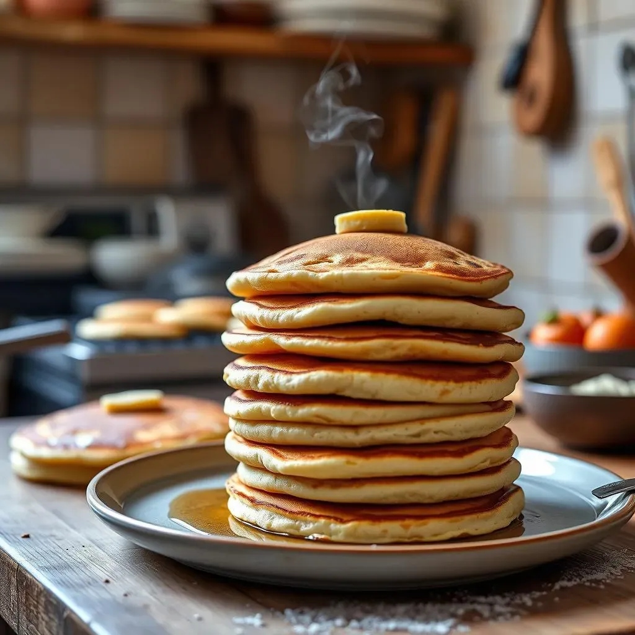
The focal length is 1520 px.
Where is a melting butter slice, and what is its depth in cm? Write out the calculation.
Position in the image: (371, 221)
Edges: (335, 222), (405, 221)
Apparent size = √((405 - 335)² + (222 - 221)²) = 70 px
True size ≈ 2.9 cm
Distance = focal length · true size / apparent size = 1520 · 2.9 / 70 = 63.0 cm
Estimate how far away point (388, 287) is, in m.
0.58
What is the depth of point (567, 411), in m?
0.77
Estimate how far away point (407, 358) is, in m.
0.58
